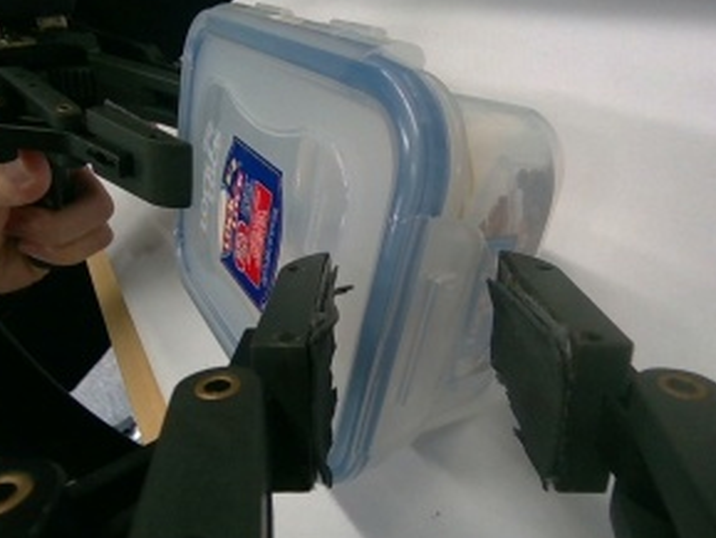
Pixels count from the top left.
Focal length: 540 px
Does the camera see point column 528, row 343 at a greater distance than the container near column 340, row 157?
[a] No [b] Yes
[a]

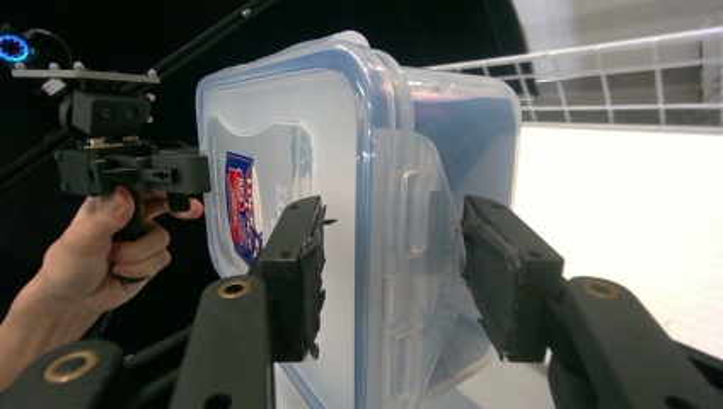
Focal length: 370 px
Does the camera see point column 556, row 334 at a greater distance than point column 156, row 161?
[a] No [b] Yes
[a]

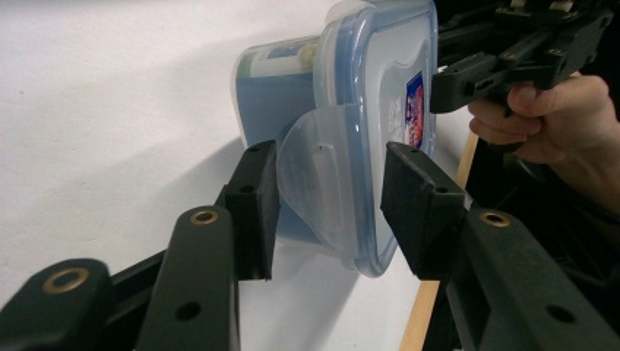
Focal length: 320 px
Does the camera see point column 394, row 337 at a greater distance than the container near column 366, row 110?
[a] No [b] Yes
[b]

